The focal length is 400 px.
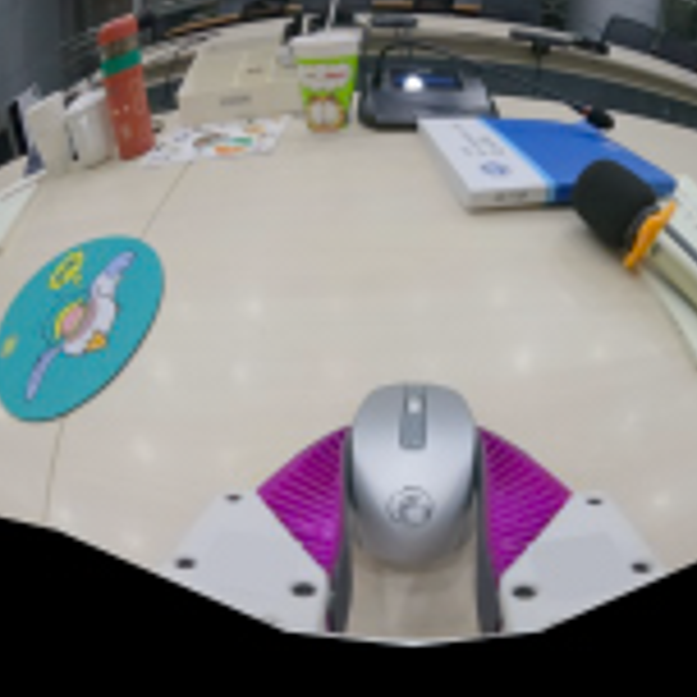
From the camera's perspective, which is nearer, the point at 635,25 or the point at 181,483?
the point at 181,483

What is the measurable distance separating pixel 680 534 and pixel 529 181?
13.27 inches

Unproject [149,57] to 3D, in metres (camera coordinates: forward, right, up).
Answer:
(1.315, -1.019, 1.265)

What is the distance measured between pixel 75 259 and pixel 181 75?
1.50m

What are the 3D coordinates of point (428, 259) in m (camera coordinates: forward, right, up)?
(0.314, 0.064, 0.072)

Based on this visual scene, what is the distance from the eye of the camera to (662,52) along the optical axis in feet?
7.04

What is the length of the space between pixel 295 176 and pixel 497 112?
33.6 cm

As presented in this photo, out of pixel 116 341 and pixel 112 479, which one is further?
pixel 116 341

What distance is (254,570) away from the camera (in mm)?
82

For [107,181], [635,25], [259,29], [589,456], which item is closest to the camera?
[589,456]

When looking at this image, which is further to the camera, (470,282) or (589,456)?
(470,282)

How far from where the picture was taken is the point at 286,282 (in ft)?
1.00

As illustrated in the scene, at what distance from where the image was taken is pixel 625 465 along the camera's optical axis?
19.0cm

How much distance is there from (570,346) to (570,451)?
0.270 feet

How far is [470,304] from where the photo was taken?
0.918 ft

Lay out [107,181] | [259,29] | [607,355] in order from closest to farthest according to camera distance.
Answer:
[607,355] → [107,181] → [259,29]

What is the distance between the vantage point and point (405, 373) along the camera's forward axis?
0.812ft

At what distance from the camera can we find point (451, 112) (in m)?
0.47

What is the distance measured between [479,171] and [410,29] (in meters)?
1.35

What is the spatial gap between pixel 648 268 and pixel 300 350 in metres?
0.30

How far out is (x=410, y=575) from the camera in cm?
17.2

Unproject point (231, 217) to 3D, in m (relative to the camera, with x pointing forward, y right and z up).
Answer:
(0.367, -0.118, 0.122)

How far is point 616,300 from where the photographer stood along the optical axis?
0.886 ft
